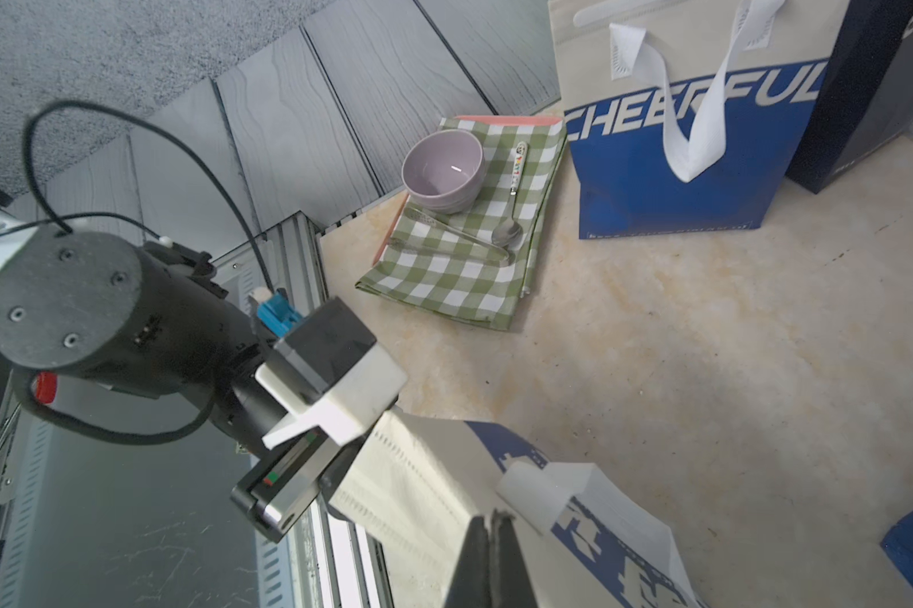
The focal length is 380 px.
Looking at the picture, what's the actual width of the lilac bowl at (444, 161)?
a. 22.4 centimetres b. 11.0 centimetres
b. 11.0 centimetres
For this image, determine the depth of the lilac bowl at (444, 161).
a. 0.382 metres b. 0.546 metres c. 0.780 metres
b. 0.546 metres
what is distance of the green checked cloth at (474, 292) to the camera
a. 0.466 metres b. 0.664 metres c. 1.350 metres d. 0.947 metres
a. 0.466 metres
